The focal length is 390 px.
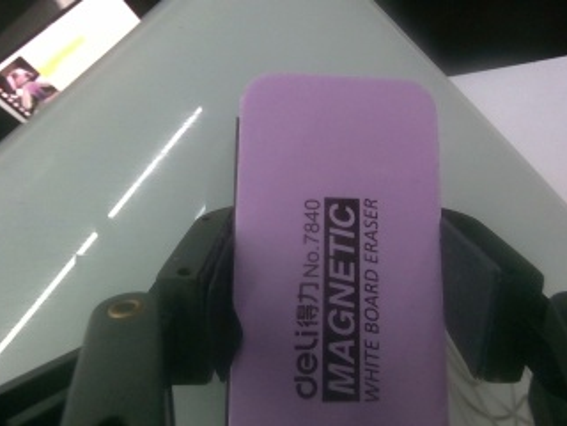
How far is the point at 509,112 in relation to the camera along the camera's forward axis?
1.323 ft

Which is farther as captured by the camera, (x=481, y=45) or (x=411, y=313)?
(x=481, y=45)

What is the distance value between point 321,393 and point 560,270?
273 millimetres

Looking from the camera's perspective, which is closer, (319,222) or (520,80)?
(319,222)

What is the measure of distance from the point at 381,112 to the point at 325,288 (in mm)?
40

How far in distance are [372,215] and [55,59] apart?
1692 mm

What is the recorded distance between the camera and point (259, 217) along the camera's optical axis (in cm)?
7.9

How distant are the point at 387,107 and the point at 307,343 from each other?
0.053 m

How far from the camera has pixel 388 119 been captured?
3.26 inches

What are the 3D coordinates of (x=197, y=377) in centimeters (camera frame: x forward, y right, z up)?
(7.0, -1.6, -3.0)

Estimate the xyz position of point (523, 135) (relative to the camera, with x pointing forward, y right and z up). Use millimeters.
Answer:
(371, 238, 76)

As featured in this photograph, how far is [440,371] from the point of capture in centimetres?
7.9

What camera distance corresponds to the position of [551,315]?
0.061 meters

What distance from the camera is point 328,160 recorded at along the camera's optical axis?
3.17 inches

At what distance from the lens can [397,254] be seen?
8.0cm

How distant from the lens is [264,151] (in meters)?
0.080

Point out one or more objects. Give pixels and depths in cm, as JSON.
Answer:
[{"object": "purple eraser", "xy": [339, 240], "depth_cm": 7.9}]
